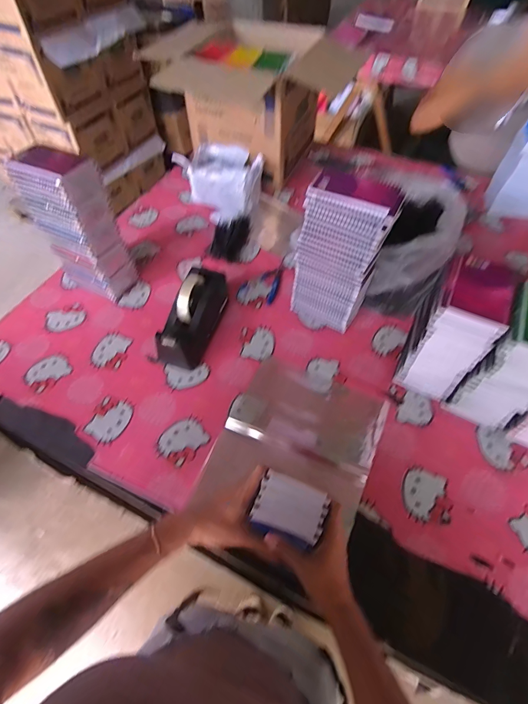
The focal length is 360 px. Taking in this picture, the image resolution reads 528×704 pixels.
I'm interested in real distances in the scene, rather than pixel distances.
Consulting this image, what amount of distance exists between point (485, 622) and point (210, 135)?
3.923 feet

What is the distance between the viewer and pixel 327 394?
0.683 m

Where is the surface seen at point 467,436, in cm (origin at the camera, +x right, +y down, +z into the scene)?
(36.0, 14.8, 63.6)

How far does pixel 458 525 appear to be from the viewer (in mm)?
552

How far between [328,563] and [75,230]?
2.296ft

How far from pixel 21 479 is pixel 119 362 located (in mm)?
1123

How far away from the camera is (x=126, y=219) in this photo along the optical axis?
98.6cm

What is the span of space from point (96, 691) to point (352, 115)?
2.966 meters

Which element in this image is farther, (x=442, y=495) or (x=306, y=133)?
(x=306, y=133)

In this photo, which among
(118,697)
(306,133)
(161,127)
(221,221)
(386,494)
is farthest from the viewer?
(161,127)

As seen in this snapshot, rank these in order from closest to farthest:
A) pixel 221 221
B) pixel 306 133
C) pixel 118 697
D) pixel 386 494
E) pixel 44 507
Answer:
1. pixel 118 697
2. pixel 386 494
3. pixel 221 221
4. pixel 306 133
5. pixel 44 507

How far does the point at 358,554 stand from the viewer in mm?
535

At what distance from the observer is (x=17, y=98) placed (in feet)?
5.891

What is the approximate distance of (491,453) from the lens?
2.024ft

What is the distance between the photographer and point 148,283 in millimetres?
844

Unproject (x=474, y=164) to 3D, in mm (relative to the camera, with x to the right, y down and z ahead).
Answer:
(737, -660, 1246)

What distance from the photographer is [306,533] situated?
0.433m

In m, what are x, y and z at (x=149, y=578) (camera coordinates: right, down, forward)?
(-0.416, 0.823, 1.308)

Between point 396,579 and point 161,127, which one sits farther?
point 161,127

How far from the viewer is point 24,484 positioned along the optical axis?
1.445 metres

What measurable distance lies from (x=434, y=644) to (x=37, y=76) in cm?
237.7

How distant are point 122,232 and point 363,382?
0.740m

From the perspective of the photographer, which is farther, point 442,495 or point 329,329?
point 329,329
